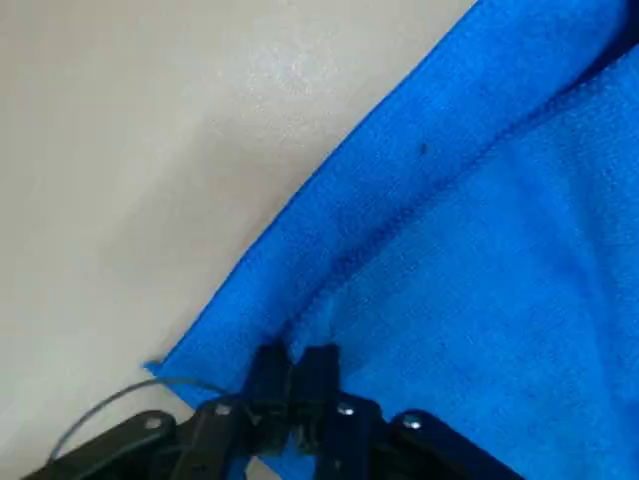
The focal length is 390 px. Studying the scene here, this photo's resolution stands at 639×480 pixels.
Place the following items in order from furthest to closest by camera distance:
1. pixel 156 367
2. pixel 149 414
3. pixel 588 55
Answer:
pixel 156 367
pixel 588 55
pixel 149 414

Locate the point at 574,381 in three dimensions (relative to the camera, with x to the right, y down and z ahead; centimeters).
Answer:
(11.2, 6.1, 16.9)

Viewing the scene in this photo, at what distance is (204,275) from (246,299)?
21 millimetres

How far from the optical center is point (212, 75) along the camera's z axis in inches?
5.86

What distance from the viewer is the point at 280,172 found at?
0.157m

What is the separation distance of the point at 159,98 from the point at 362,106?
0.262ft

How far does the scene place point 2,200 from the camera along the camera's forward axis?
153 mm

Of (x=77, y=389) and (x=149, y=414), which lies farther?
(x=77, y=389)

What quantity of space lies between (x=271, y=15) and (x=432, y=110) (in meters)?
0.071

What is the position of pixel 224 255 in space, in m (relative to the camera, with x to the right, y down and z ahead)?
(-0.041, 0.005, 0.161)

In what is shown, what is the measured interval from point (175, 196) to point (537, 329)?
16.2cm

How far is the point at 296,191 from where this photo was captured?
0.157 meters

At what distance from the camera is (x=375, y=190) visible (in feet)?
0.496

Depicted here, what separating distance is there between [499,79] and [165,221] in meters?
0.141

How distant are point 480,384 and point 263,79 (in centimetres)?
15.8

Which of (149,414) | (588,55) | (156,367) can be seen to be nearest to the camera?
(149,414)

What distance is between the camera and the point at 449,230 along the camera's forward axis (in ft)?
0.497

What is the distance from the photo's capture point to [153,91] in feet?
0.488

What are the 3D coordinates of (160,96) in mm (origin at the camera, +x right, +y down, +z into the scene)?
(-63, -57, 149)

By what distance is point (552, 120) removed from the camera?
0.468ft

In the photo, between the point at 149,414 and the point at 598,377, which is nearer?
the point at 149,414

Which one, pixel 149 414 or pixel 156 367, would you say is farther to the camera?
pixel 156 367

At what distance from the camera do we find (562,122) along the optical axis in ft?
0.466
